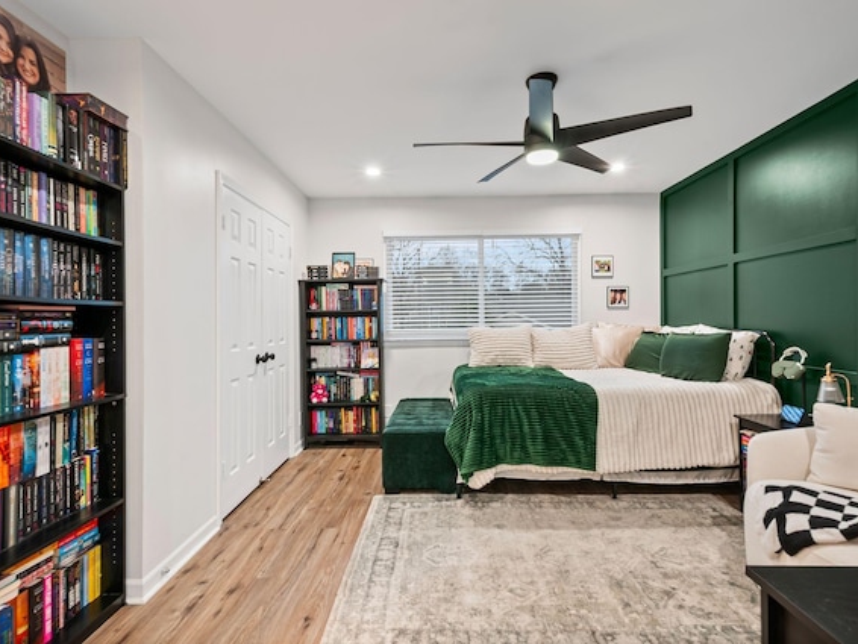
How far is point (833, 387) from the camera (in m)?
2.55
